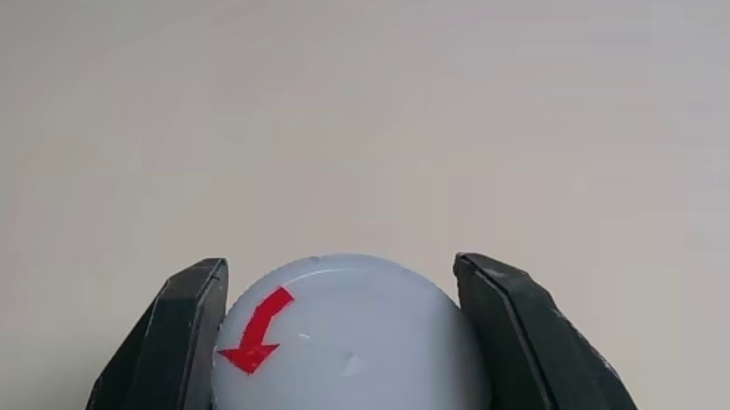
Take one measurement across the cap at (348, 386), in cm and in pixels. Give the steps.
Real size ≈ 4.8 cm
Opposite edges: (213, 386), (485, 386)
Apparent size = 485 - 213 = 272 px
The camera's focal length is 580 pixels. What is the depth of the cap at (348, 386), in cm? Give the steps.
Distance from the camera = focal length * real size / apparent size = 580 * 4.8 / 272 = 10.2 cm
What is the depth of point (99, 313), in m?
0.275
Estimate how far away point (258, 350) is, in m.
0.106
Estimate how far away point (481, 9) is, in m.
0.492
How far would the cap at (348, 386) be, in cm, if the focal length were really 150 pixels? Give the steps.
Distance from the camera = focal length * real size / apparent size = 150 * 4.8 / 272 = 2.6 cm
